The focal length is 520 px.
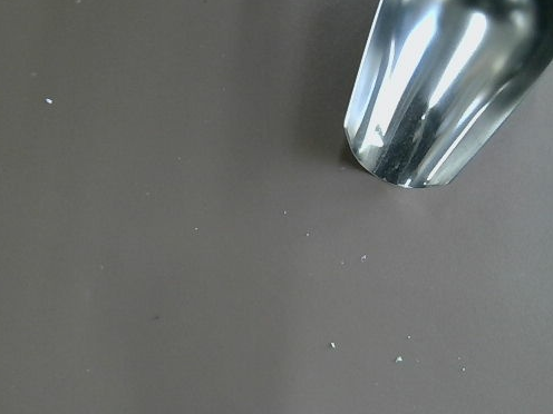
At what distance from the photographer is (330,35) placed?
313 mm

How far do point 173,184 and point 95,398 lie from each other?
13.7 cm

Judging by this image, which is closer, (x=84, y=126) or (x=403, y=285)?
(x=403, y=285)

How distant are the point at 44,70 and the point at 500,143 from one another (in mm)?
279

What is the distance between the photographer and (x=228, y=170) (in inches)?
12.34

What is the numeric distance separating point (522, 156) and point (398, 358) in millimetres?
141

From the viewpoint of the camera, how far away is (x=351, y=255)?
0.304 meters

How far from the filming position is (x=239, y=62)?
0.317 m

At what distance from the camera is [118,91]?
1.057 feet

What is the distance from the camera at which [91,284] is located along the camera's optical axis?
31.6 centimetres

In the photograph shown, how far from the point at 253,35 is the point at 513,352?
0.803 ft

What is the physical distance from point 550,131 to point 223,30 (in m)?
0.205

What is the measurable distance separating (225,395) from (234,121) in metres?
0.164

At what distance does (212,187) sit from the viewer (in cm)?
31.4

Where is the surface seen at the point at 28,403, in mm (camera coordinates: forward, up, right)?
(315, -119, -149)

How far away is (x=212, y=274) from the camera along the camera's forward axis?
31.1 centimetres

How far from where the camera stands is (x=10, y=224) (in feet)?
1.059

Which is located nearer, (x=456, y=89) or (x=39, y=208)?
(x=456, y=89)

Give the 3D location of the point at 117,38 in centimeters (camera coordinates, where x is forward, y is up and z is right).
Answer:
(32.4, 10.3, -9.6)

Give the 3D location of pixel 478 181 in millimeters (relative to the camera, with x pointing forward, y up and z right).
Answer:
(300, 15, 120)

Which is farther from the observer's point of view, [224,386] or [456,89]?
[224,386]
